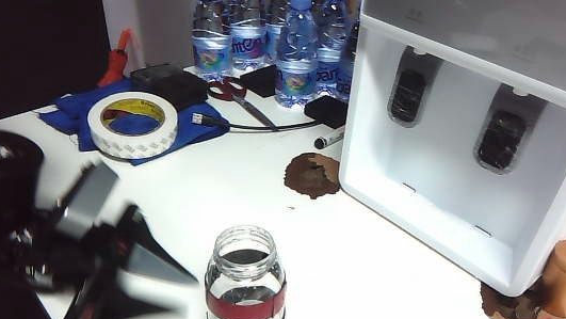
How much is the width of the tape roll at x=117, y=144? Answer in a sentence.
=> The real-world width of the tape roll at x=117, y=144 is close to 110 mm.
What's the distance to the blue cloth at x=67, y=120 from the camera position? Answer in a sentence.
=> By my estimate, the blue cloth at x=67, y=120 is 705 mm from the camera.
